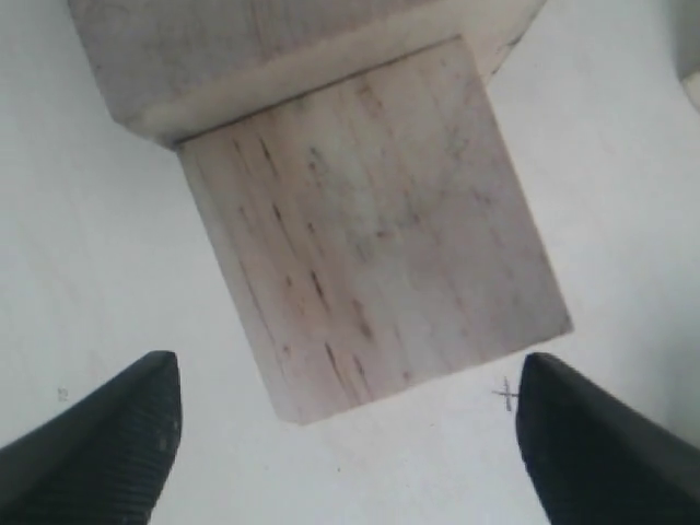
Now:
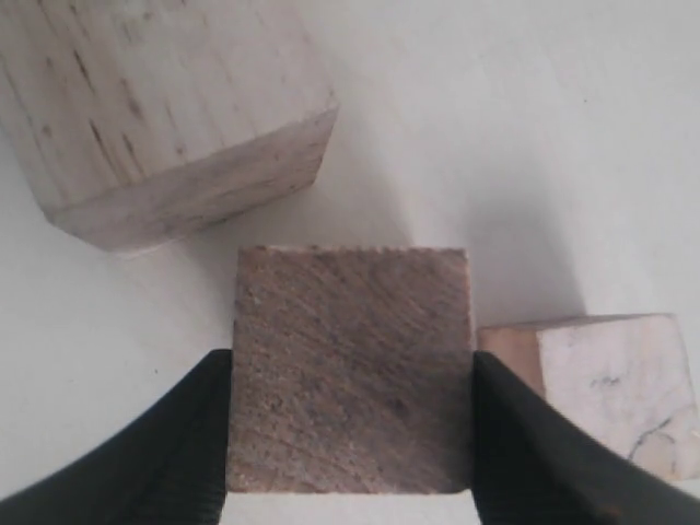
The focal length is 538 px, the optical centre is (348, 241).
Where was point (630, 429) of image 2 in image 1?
out of view
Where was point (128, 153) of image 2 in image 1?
[358, 375]
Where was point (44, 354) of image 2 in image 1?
[243, 443]
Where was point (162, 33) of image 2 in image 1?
[394, 253]
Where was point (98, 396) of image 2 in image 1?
[288, 485]
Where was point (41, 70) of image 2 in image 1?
[281, 289]
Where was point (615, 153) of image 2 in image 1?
out of view
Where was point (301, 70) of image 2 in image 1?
[536, 294]
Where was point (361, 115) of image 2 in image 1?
[557, 222]
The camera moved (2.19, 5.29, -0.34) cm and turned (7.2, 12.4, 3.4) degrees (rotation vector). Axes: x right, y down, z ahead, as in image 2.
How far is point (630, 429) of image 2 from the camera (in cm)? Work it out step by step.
Same point in image 1: out of view, so can't triangulate
Depth ~ 13.0 cm
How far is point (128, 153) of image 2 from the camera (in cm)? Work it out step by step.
Same point in image 1: (358, 375)
Lens distortion: small
With the camera's turn undone = (358, 375) rotated by (-7.2, -12.4, -3.4) degrees = (249, 456)
Parallax in y = 456 - 153 = 303 px
Pixels from centre = 456 - 241 = 215 px
Depth = (focal length * move down - pixels from centre * move ahead) / parallax = (538 * 5.29 - 215 * (-0.34)) / 303 = (2846.02 - (-73.1)) / 303 = 2919.12 / 303 = 9.6 cm
